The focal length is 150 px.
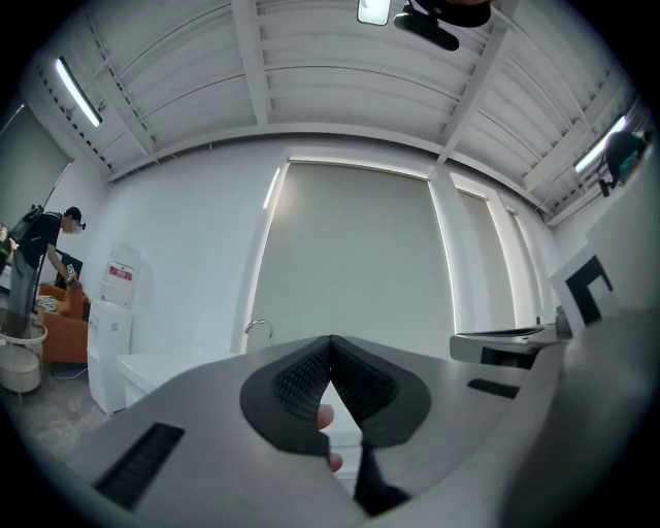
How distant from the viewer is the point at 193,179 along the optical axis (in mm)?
1163

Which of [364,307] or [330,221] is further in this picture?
[330,221]

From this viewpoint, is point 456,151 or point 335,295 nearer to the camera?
point 335,295

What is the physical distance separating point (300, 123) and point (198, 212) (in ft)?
3.998

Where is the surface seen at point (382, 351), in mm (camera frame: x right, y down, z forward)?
(31, 53, 82)

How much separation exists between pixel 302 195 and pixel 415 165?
1.208m

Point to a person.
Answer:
[36,249]

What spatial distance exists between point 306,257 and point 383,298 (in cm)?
60.2

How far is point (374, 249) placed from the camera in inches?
44.48

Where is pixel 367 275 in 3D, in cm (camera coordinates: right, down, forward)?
(26.8, 9.3, 106.0)

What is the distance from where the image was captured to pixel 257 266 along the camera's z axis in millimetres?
1037

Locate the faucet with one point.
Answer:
(253, 325)

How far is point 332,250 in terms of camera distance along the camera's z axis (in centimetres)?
111.6

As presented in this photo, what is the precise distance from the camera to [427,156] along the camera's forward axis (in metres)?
1.365

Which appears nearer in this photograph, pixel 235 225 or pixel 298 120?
pixel 235 225

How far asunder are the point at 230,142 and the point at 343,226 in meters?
1.715

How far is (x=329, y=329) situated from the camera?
935 millimetres

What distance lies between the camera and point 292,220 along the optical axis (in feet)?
3.936

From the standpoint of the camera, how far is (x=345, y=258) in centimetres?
109.8
